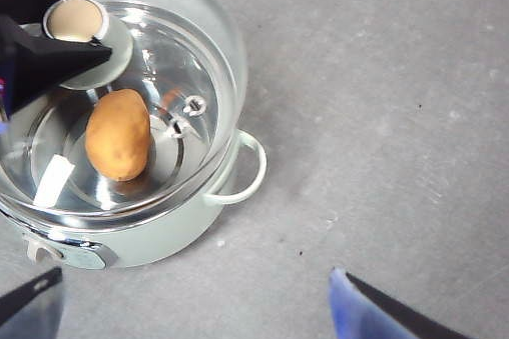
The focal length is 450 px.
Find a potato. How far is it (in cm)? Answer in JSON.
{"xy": [117, 130], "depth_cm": 42.3}
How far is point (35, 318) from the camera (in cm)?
10.7
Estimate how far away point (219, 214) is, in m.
0.501
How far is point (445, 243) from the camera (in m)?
0.480
